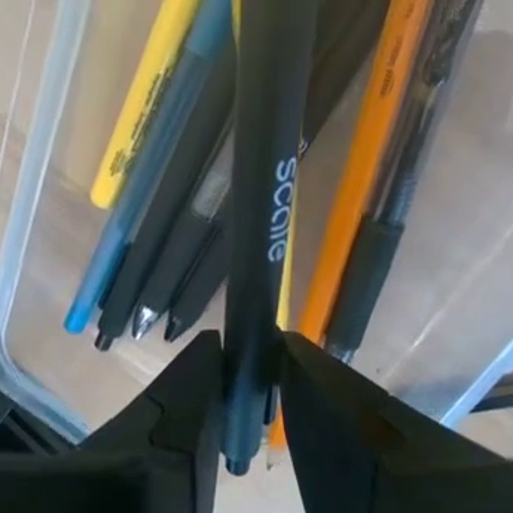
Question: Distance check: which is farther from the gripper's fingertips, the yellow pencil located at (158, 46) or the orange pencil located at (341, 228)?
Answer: yellow pencil

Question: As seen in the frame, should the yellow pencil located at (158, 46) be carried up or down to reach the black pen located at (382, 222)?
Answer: down

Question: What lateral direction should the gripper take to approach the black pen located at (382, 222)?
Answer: right

